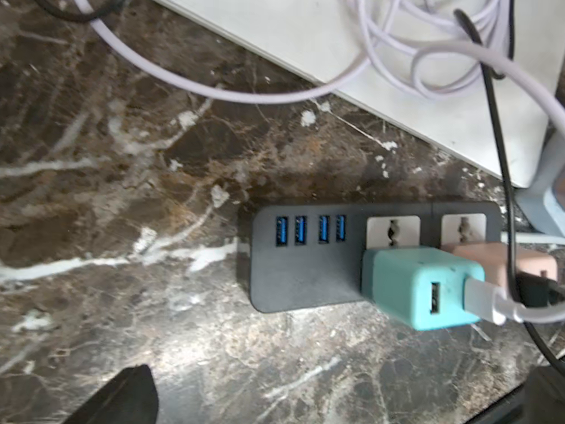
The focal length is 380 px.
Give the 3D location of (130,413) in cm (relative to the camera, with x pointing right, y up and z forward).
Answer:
(-3.3, -4.2, 9.6)

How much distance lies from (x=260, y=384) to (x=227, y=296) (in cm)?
5.1

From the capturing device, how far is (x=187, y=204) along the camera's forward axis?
0.652 ft

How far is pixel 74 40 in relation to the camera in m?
0.177

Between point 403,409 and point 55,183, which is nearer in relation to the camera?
point 55,183

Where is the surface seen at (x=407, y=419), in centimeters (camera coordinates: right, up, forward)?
(8.4, -12.6, 25.3)

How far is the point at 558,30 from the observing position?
244 millimetres

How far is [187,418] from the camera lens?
8.33 inches

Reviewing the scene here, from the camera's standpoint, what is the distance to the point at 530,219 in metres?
0.263

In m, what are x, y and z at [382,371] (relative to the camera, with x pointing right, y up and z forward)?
(0.065, -0.093, 0.243)

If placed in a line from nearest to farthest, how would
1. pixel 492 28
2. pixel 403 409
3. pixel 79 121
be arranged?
pixel 79 121, pixel 492 28, pixel 403 409

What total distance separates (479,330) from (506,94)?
0.516ft

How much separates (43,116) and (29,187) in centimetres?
2.9

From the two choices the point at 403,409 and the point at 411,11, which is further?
the point at 403,409

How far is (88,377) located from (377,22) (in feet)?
0.726

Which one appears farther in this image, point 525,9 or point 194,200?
point 525,9

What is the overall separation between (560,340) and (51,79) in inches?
14.92

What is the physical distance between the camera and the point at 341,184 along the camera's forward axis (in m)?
0.222

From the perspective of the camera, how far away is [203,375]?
211 millimetres

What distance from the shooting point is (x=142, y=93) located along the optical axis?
0.187 metres

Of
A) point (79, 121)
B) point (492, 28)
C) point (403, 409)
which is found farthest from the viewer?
point (403, 409)

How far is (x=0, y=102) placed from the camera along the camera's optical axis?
17.3 cm
